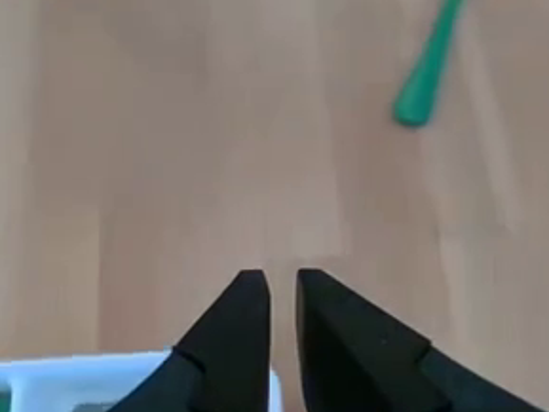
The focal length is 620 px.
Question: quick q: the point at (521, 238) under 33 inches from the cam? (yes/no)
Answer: Yes.

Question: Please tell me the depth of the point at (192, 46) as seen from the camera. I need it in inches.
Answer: 15.6 inches.

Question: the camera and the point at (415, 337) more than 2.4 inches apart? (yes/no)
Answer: Yes.

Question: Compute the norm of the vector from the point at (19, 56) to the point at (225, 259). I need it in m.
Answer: 0.205 metres.

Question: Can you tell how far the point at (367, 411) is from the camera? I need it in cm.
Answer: 7.3 centimetres.

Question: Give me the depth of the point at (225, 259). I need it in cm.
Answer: 34.5 centimetres.

